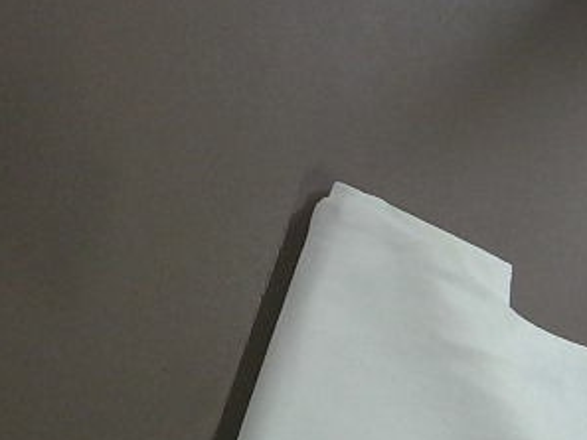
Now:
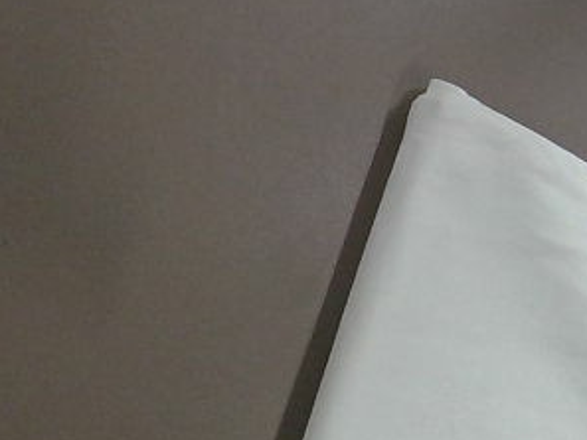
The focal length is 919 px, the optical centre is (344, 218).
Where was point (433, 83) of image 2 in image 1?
[336, 187]
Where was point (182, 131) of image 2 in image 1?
[74, 248]
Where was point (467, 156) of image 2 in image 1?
[372, 259]
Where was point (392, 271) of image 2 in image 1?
[293, 379]
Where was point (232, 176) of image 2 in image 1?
[125, 291]
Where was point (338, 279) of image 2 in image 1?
[237, 390]
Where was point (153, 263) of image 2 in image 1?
[40, 384]
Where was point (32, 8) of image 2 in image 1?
out of view
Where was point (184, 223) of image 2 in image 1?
[74, 342]
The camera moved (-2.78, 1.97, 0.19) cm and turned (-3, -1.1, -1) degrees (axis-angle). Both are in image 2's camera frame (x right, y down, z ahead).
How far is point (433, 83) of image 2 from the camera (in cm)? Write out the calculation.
Same point in image 1: (336, 187)
Lens distortion: small
Without the rotation = (336, 187) rotated by (3, 1.1, 1) degrees = (355, 139)
Shift in x = 355 - 433 = -78 px
Pixels from centre = 355 - 344 = 11 px
Depth = (focal length * move right - pixels from centre * move ahead) / shift = (919 * (-2.78) - 11 * 0.19) / (-78) = (-2554.82 - 2.09) / (-78) = -2556.91 / (-78) = 32.8 cm
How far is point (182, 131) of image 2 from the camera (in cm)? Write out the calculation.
Same point in image 1: (74, 248)
Lens distortion: small
Without the rotation = (74, 248) rotated by (3, 1.1, 1) degrees = (93, 195)
Shift in x = 93 - 182 = -89 px
Pixels from centre = 93 - 344 = -251 px
Depth = (focal length * move right - pixels from centre * move ahead) / shift = (919 * (-2.78) - (-251) * 0.19) / (-89) = (-2554.82 - (-47.69)) / (-89) = -2507.13 / (-89) = 28.2 cm
